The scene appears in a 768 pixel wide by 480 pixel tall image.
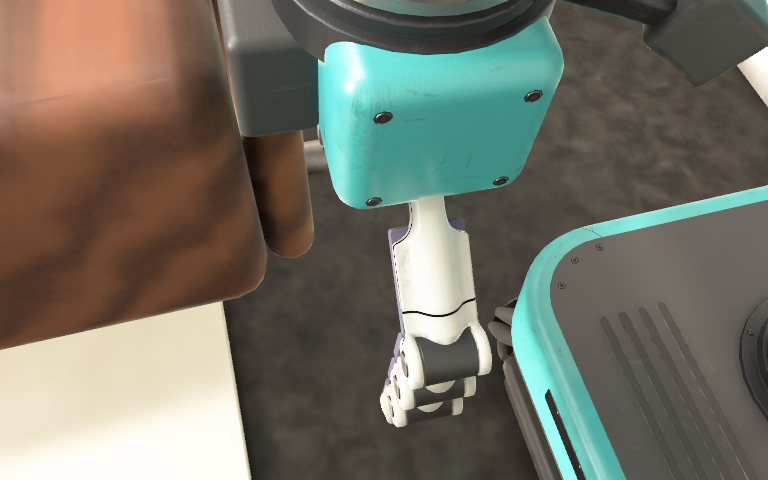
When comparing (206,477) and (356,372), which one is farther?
(356,372)

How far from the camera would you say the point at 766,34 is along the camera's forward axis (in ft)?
0.59

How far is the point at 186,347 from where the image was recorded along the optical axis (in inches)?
38.35

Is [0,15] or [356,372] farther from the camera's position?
[356,372]

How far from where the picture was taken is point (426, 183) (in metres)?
0.18

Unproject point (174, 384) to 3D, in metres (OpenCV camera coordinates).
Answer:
(-0.273, 0.188, 0.946)

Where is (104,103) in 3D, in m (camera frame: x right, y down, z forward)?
(-0.078, -0.038, 0.203)

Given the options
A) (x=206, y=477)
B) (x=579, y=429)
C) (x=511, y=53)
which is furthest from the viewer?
(x=206, y=477)

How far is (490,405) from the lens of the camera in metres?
0.95

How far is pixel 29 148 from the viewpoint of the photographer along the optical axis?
8.02 inches

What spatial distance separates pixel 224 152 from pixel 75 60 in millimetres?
50

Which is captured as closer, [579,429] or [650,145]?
[579,429]

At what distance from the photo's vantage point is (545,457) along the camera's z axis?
0.81 meters

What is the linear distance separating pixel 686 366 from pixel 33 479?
760mm

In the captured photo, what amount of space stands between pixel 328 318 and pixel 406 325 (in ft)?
2.69

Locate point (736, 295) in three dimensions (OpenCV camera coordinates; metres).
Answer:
(0.375, 0.059, 0.773)

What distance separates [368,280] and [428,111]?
901 mm

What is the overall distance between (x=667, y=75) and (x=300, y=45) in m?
1.26

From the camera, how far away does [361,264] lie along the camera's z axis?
1067 mm

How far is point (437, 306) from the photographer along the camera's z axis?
0.20 m

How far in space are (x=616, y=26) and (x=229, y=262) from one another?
4.110 ft

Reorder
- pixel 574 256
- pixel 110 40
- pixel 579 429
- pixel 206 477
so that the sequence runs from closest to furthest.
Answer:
pixel 110 40 → pixel 579 429 → pixel 574 256 → pixel 206 477

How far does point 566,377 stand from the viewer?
2.373 ft
